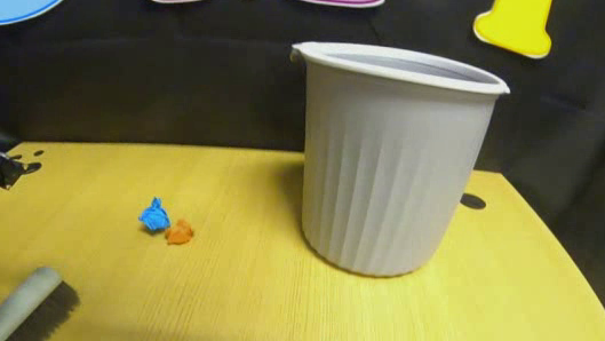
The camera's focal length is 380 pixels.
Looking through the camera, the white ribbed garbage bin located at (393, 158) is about 32 cm away.
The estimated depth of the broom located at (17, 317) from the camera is 22 cm.
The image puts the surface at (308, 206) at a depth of 42 cm.
